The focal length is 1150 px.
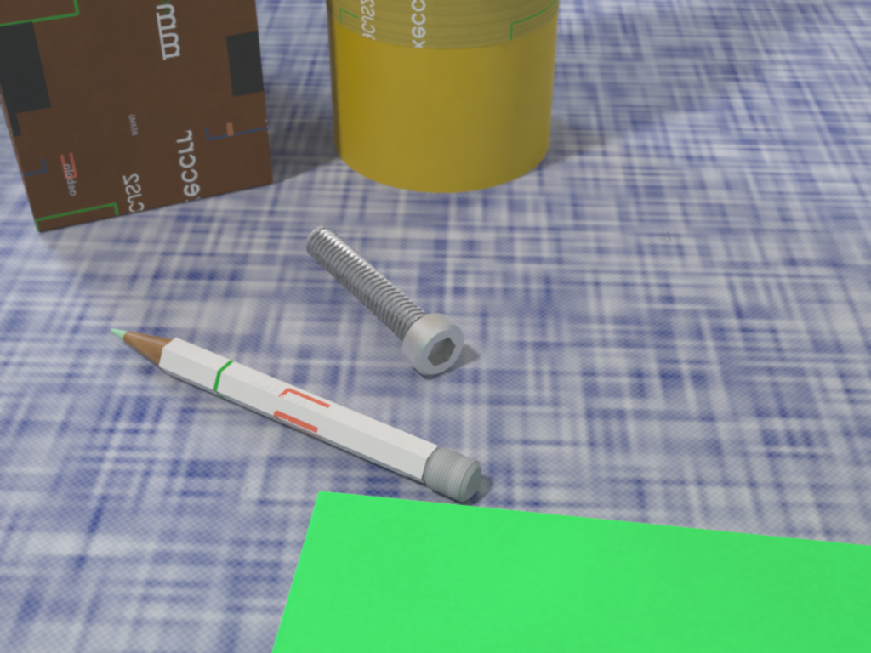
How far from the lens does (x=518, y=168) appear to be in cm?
30.3

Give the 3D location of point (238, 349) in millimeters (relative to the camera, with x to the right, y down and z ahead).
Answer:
(-42, 5, 248)

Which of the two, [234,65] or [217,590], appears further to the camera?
[234,65]

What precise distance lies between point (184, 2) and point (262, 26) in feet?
0.393

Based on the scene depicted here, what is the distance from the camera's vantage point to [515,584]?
12.2 cm

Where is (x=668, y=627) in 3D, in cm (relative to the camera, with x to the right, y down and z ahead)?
(2.4, 3.1, 11.8)

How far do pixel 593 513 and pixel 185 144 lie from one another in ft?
0.463

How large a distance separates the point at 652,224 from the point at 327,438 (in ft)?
0.364

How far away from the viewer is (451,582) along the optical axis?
12.2 centimetres

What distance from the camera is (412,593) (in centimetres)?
12.1

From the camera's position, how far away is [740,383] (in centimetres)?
23.9

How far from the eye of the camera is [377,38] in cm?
27.7

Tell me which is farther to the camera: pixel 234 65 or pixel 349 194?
pixel 349 194

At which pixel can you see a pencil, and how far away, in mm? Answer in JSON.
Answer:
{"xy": [312, 415], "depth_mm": 221}

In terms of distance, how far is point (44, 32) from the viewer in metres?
0.255

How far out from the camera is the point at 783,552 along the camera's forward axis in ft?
0.412

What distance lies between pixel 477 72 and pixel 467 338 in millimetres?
70

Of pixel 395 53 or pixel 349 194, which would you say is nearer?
pixel 395 53
